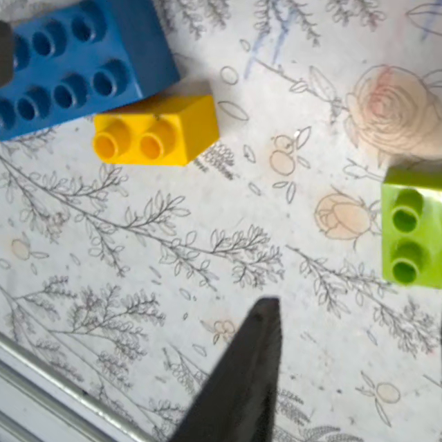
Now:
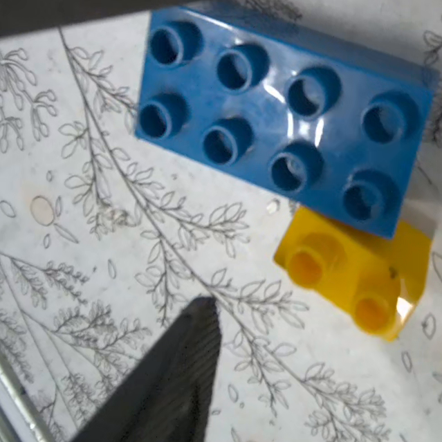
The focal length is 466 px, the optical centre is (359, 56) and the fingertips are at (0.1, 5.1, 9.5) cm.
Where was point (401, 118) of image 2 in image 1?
[90, 17]
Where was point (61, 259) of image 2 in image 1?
[48, 275]
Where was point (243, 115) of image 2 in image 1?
[33, 84]
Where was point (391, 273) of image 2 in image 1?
[156, 117]
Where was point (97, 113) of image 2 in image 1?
[9, 158]
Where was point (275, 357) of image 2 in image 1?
[190, 247]
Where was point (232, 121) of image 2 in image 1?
[30, 91]
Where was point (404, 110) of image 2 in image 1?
[90, 10]
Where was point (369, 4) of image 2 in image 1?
out of view
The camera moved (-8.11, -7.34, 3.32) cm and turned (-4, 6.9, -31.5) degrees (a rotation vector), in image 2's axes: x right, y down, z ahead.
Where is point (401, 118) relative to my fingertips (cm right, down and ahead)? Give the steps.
Match in image 1: (90, 17)
Lens distortion: small
Without the rotation = (90, 17) rotated by (4, -6.9, 31.5) degrees = (83, -183)
Disparity in x = 83 - 401 = -318 px
Pixels from centre = 83 - 359 = -276 px
Depth = (focal length · move right - pixels from centre · move ahead) / disparity = (466 · (-8.11) - (-276) · 3.32) / (-318) = (-3779.26 - (-916.32)) / (-318) = -2862.94 / (-318) = 9.0 cm
Right of the camera = (x - centre x) · depth / focal length = (401 - 359) · 9.0 / 466 = 0.8 cm
Down from the camera = (y - centre y) · depth / focal length = (118 - 56) · 9.0 / 466 = 1.2 cm
Offset = (right, down, depth) - fingertips = (0.8, 1.2, 9.0) - (0.1, 5.1, 9.5) = (0.7, -3.9, -0.5) cm
Between the fingers? no
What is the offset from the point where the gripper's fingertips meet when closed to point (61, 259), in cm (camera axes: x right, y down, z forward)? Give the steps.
Match in image 1: (48, 275)
Lens distortion: small
Without the rotation = (48, 275) rotated by (4, -6.9, 31.5) degrees = (-101, 34)
Disparity in y = 34 - 259 = -225 px
Pixels from centre = 34 - 56 = -22 px
Depth = (focal length · move down - pixels from centre · move ahead) / disparity = (466 · (-7.34) - (-22) · 3.32) / (-225) = (-3420.44 - (-73.04)) / (-225) = -3347.4 / (-225) = 14.9 cm
Right of the camera ≈ -9.6 cm
Down from the camera ≈ 6.1 cm
Offset = (right, down, depth) - fingertips = (-9.6, 6.1, 14.9) - (0.1, 5.1, 9.5) = (-9.7, 1.0, 5.4) cm
Between the fingers? no
